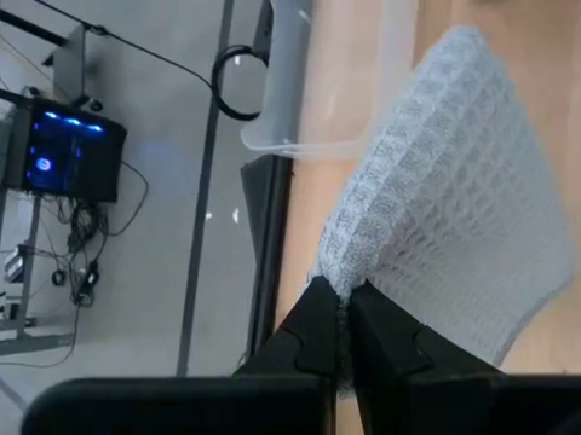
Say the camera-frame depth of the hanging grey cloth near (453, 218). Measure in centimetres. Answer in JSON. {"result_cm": 12.4}
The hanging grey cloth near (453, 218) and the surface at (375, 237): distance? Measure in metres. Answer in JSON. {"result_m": 0.041}
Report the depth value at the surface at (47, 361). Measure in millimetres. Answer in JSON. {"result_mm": 2591}
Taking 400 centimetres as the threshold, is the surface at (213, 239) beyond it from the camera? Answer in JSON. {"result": false}
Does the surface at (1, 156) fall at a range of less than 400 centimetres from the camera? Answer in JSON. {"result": true}
